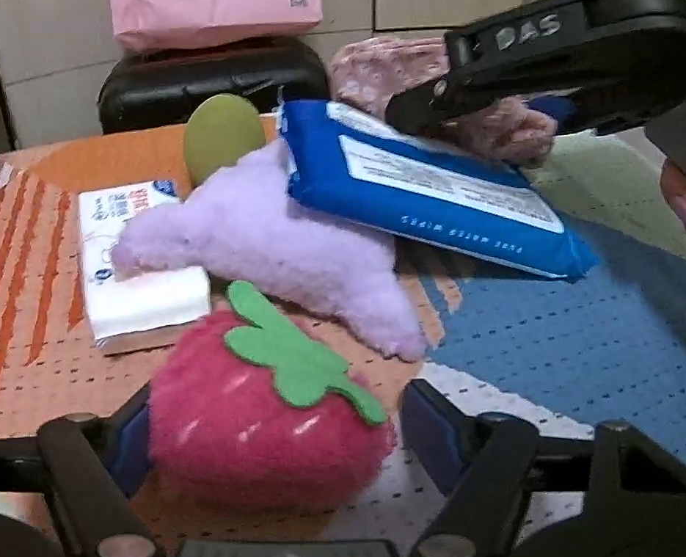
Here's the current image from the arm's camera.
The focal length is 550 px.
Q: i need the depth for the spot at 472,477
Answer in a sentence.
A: Measured from the camera, the spot at 472,477 is 8.2 cm away.
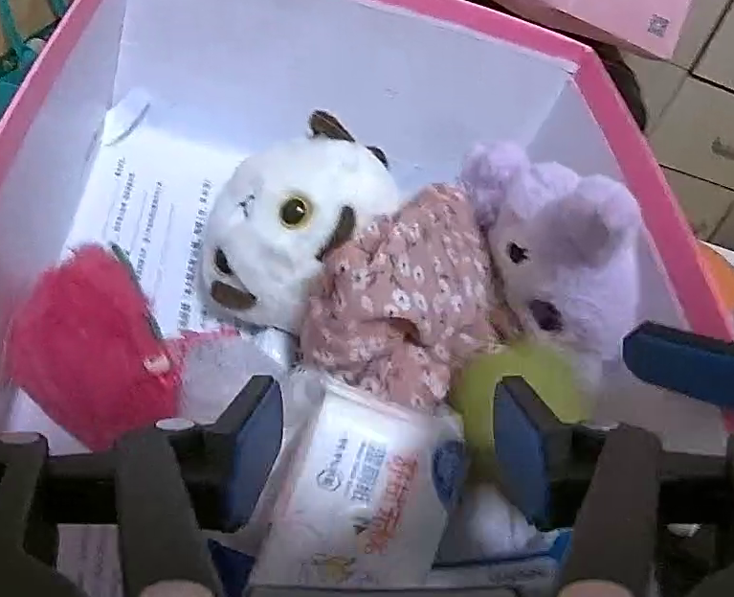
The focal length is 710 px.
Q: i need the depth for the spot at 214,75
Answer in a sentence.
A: Measured from the camera, the spot at 214,75 is 29.7 cm away.
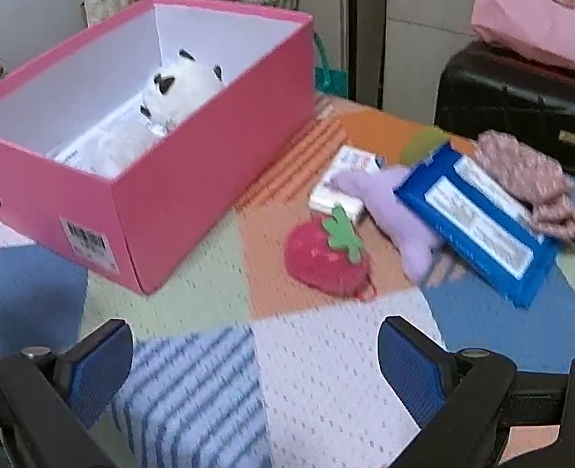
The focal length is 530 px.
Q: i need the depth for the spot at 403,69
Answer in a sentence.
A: Measured from the camera, the spot at 403,69 is 121.7 cm away.
